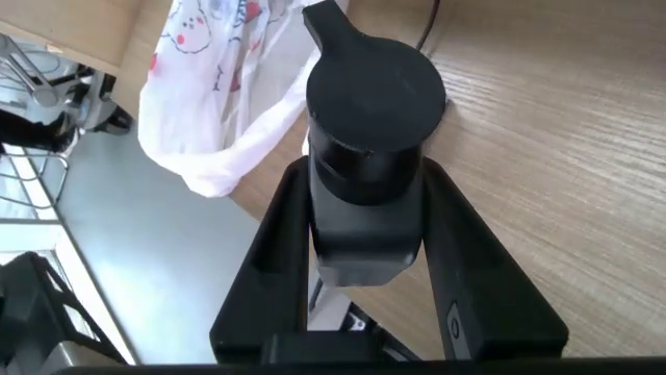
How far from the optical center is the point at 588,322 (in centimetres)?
23.2

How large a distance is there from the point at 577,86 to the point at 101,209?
2.59 m

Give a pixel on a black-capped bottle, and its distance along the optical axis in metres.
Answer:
(369, 155), 0.074 metres

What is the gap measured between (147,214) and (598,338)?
206.2cm

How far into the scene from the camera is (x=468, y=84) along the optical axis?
0.984 ft

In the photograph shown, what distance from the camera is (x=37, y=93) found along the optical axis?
176.7 centimetres

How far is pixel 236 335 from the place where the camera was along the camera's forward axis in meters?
0.07

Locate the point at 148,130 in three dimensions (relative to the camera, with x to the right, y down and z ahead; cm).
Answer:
(-20.8, -6.3, 38.5)

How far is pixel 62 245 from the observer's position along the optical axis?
2406mm

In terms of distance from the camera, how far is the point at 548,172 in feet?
0.84

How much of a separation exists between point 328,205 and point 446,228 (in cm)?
3.4

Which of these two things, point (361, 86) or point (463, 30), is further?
point (463, 30)

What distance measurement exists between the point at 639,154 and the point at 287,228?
261mm

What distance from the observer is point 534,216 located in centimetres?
25.8

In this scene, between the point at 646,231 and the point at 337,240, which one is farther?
the point at 646,231

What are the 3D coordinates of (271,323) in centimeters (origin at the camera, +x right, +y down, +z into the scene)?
(-1.3, 2.9, 7.1)

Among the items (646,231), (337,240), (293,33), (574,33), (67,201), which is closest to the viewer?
(337,240)

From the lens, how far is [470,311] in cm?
7.2
